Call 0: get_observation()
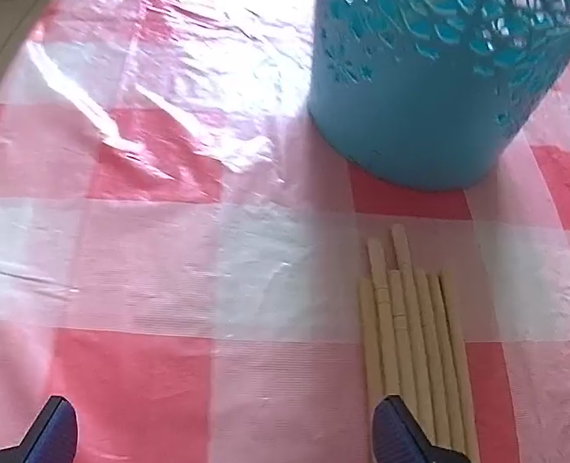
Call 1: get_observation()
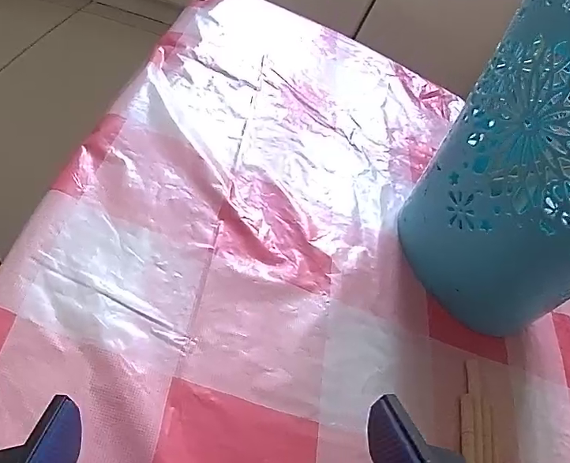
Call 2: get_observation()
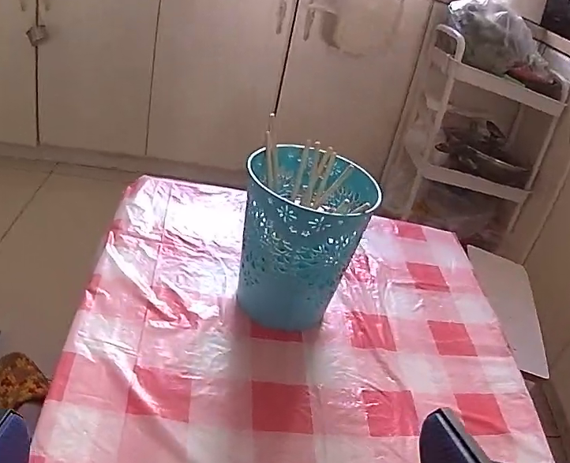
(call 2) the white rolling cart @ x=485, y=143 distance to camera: 126 centimeters
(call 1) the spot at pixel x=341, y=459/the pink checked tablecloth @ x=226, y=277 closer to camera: the spot at pixel x=341, y=459
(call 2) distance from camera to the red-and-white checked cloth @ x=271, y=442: 38 centimeters
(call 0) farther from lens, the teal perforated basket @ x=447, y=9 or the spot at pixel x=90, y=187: the spot at pixel x=90, y=187
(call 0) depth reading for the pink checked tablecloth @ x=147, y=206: 19 centimeters
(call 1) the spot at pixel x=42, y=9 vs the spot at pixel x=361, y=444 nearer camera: the spot at pixel x=361, y=444
